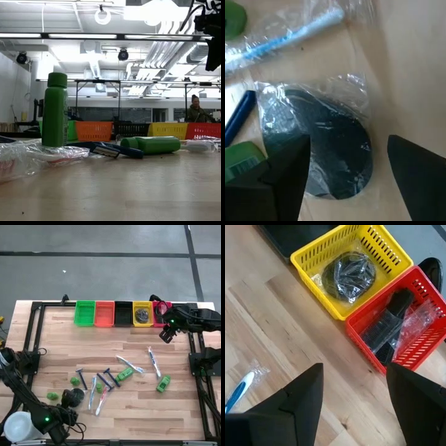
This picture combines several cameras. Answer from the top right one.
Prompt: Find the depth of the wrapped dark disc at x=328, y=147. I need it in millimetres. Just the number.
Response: 139

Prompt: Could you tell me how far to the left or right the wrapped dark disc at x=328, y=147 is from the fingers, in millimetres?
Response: left by 11

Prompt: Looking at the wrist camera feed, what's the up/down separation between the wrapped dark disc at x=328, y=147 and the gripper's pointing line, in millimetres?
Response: down by 15

